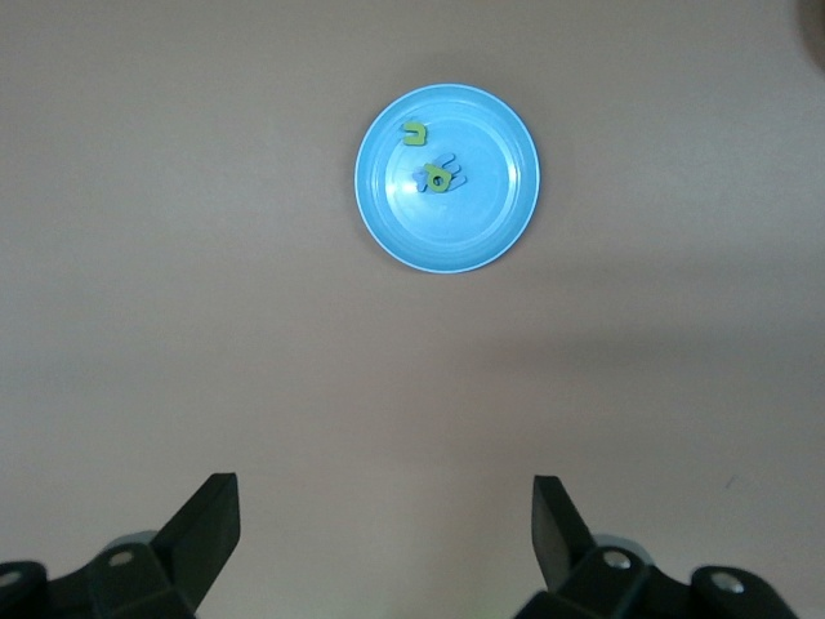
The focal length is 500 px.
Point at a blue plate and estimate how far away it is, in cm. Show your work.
Position in the image: (447, 160)
Edge pixels: (406, 96), (489, 262)
Apparent span = √((489 - 406)² + (262 - 96)²) = 186 px
Real span ≈ 19.8 cm
Depth = focal length · real span / apparent span = 500 · 19.8 / 186 = 53.2 cm
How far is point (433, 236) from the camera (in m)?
0.568
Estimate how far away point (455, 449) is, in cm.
61.8
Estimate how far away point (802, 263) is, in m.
0.558
